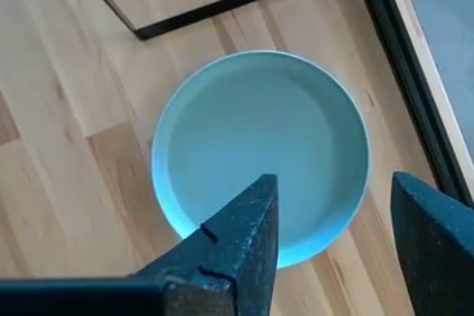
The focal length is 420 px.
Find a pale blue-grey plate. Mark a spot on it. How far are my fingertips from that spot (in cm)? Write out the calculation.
Where the fingertips would meet: at (339, 191), depth ≈ 10.9 cm
Pale blue-grey plate: at (259, 118), depth ≈ 37.9 cm
Forward = object depth − fingertip depth = 37.9 − 10.9 = 27.0 cm
Right of the fingertips ≈ -4.5 cm
Down from the fingertips ≈ -2.0 cm
Straight-line distance = √(forward² + right² + down²) = √(27.0² + (-4.5)² + (-2.0)²) = 27.4 cm
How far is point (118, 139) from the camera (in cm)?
35.5
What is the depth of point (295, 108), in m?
0.386
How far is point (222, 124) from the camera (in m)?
0.372
